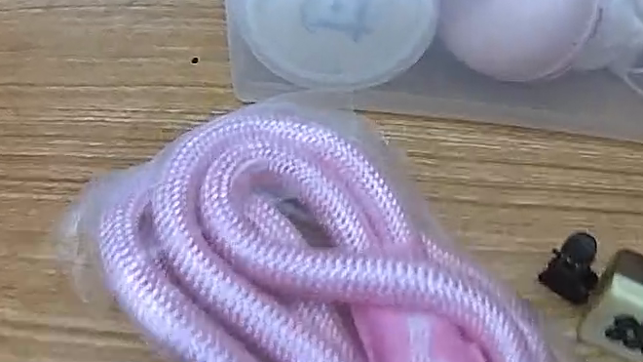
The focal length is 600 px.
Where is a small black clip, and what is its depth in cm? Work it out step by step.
Pixel: (567, 273)
Endpoints: (558, 296), (595, 240)
Size in the image = √((595 - 558)² + (296 - 240)²) = 67 px
Physical size ≈ 1.9 cm
Depth = focal length · physical size / size in the image = 600 · 1.9 / 67 = 17.0 cm
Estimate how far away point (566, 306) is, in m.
0.165
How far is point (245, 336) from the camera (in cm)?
11.8
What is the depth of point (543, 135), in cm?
21.3
